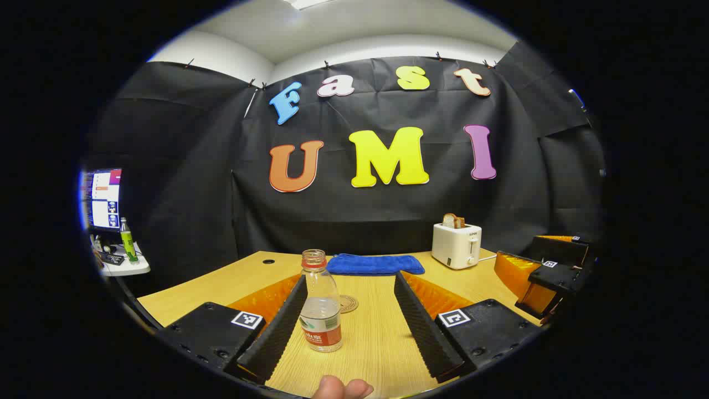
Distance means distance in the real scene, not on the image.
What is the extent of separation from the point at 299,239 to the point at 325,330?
0.611 metres

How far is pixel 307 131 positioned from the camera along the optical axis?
0.795m

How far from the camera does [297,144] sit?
790 mm

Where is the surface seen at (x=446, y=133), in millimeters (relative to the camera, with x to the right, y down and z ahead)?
(411, -340, 645)

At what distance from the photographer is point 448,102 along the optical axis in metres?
0.636

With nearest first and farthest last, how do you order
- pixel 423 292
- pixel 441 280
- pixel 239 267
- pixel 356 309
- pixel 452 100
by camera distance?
pixel 423 292 < pixel 356 309 < pixel 441 280 < pixel 239 267 < pixel 452 100

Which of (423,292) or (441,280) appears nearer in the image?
(423,292)

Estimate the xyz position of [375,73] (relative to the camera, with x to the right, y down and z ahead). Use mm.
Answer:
(123, -830, 745)

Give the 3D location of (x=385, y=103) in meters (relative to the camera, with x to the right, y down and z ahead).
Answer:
(0.156, -0.543, 0.726)

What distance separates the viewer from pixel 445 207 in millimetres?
642

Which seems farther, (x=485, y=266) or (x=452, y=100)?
(x=452, y=100)

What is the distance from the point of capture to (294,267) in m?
0.566

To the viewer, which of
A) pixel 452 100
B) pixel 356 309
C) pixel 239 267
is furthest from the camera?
pixel 452 100

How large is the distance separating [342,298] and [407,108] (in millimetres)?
888

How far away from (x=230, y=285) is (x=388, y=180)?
2.314ft

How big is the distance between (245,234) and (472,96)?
143.9cm

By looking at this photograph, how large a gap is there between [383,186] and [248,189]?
2.148ft

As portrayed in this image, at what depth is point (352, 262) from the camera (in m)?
0.572

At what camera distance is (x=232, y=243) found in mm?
734

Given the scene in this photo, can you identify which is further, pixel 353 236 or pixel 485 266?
pixel 353 236

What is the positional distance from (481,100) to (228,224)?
149.5 cm

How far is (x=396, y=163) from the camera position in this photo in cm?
68.8

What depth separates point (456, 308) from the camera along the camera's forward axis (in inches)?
3.03
